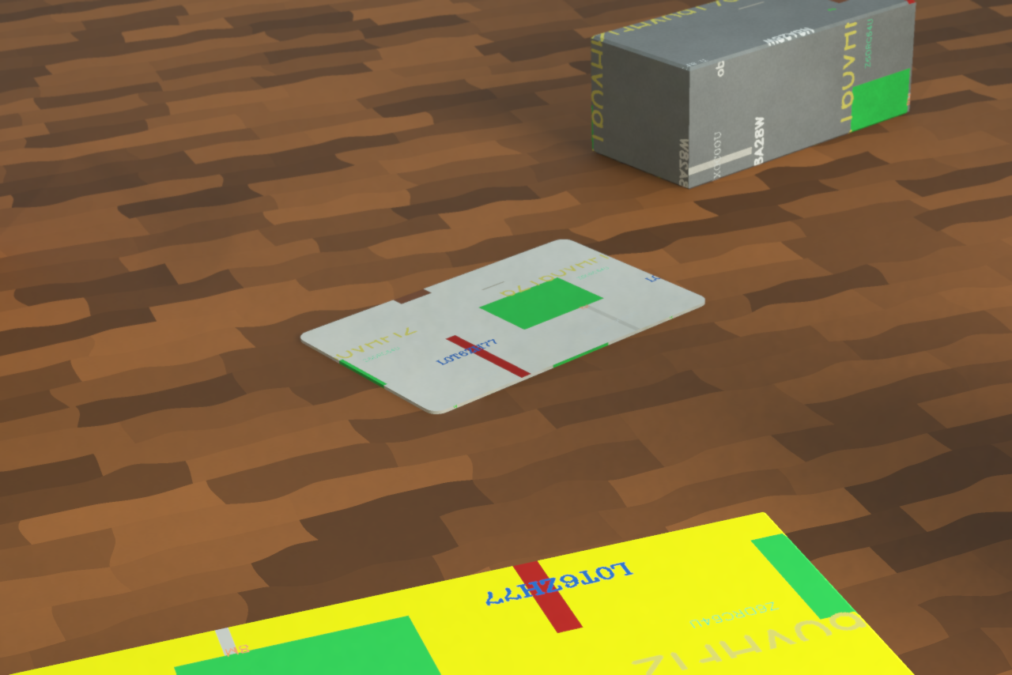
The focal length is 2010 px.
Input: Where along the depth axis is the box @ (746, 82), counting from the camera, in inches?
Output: 22.0 inches.
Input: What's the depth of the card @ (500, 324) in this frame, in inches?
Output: 19.0 inches.
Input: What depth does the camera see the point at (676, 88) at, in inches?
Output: 21.6 inches.
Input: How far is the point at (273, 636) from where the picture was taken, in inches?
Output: 10.4 inches.
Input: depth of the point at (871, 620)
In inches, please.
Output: 14.5 inches.
